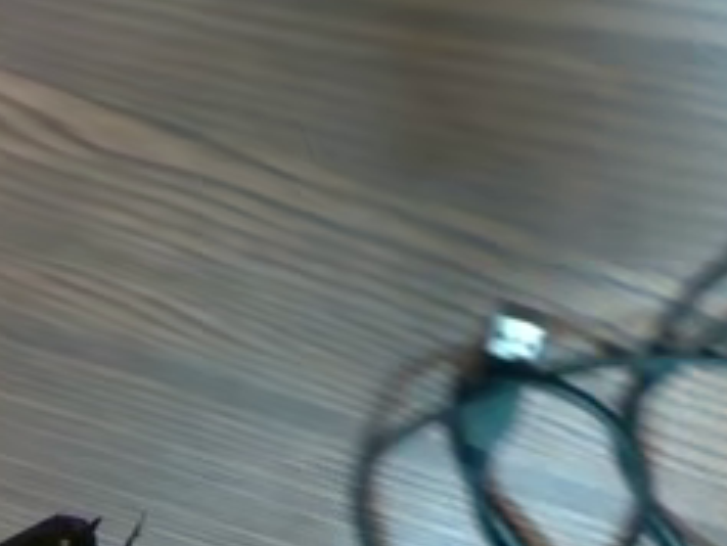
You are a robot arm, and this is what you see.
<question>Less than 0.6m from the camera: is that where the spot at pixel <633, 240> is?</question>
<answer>yes</answer>
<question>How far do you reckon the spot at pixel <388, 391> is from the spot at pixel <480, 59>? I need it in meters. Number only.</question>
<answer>0.105</answer>
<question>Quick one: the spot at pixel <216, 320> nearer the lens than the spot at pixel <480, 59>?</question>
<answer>no</answer>
